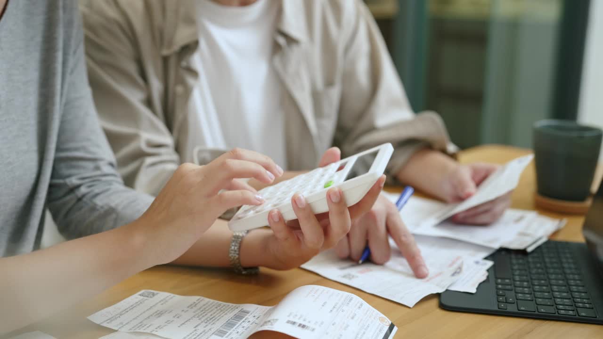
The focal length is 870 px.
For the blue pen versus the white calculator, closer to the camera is the white calculator.
